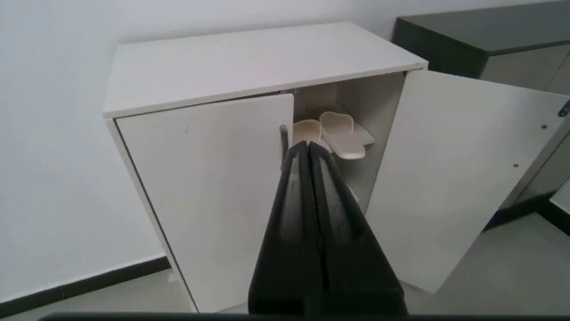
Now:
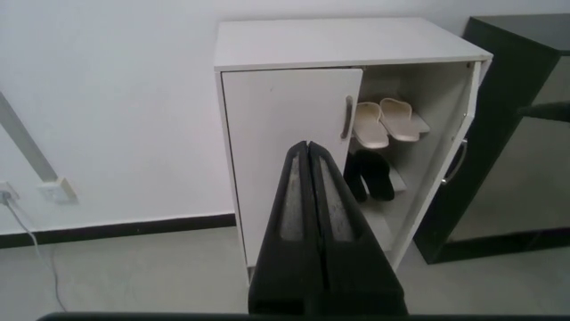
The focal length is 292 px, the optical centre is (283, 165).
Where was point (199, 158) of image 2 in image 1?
[128, 199]
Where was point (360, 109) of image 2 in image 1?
[298, 129]
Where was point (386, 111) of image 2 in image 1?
[328, 125]
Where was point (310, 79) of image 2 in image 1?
[232, 112]
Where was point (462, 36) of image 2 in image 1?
[392, 39]
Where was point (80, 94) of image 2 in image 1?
out of view
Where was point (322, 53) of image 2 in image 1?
[243, 79]
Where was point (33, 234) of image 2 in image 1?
out of view
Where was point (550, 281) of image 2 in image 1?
[500, 261]
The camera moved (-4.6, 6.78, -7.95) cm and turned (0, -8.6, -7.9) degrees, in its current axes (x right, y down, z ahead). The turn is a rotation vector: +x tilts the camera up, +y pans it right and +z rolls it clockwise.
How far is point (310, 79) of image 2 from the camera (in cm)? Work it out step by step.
In image 1: (232, 112)
Lens distortion: small
With the camera's turn undone = (232, 112) rotated by (0, 8.6, 7.9) degrees = (284, 109)
Parallax in y = 109 − 79 = 30 px
Pixels from centre = 109 − 165 = -56 px
Depth = (focal length × move down − pixels from centre × move ahead) ÷ parallax = (292 × 6.78 − (-56) × (-7.95)) ÷ 30 = (1979.76 − 445.2) ÷ 30 = 1534.56 ÷ 30 = 51.2 cm
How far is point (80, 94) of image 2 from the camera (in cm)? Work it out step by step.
In image 1: out of view, so can't triangulate
Depth by eye ≈ 76.6 cm
